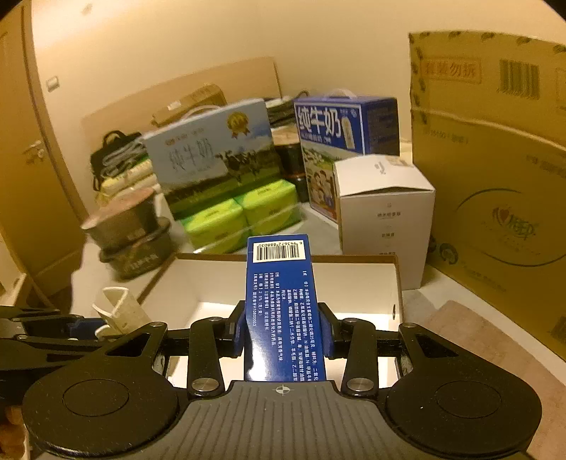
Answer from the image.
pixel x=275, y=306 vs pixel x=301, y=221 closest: pixel x=275, y=306
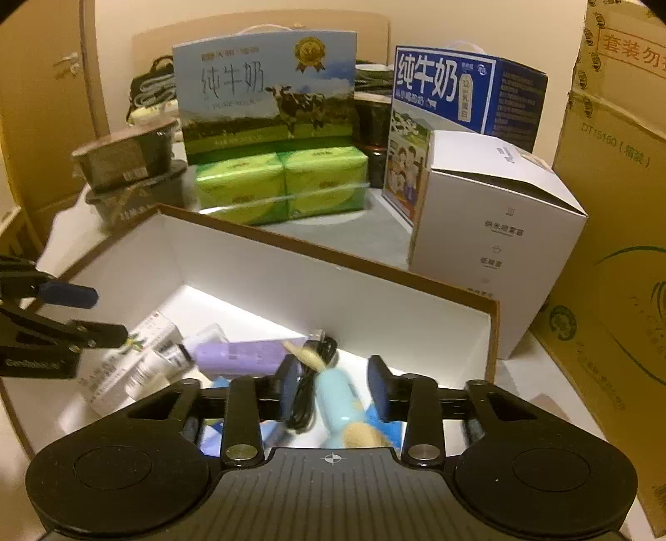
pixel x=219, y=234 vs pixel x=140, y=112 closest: pixel x=219, y=234
